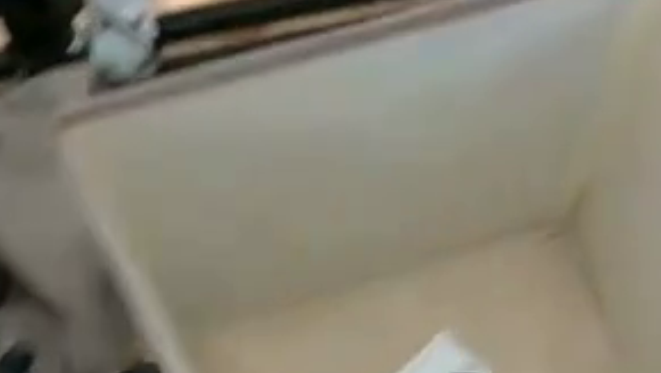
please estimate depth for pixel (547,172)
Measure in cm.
About 44.5 cm.
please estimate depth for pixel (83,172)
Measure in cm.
About 30.4 cm.
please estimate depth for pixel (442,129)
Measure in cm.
About 38.7 cm.
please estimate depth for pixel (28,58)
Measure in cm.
About 55.6 cm.
